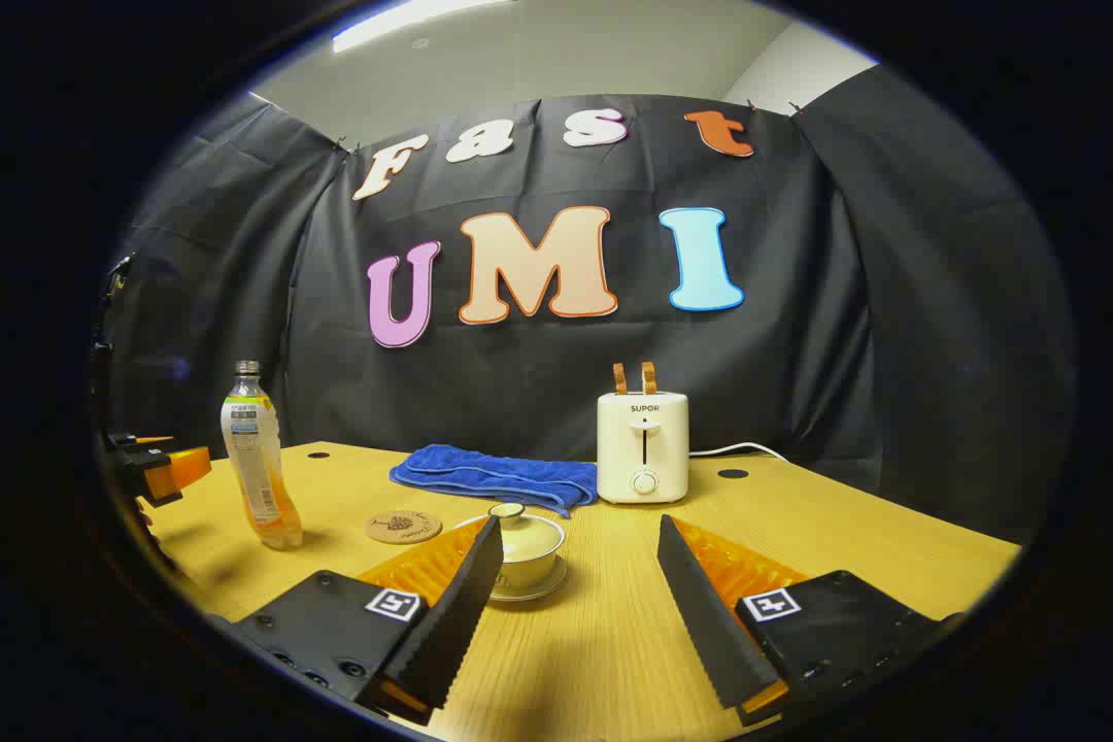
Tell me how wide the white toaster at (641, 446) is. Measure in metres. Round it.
about 0.13 m
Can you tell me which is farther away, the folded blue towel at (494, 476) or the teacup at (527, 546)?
the folded blue towel
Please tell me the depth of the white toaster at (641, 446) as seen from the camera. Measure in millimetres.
about 435 mm
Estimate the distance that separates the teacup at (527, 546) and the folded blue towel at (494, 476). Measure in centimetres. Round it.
about 30 cm
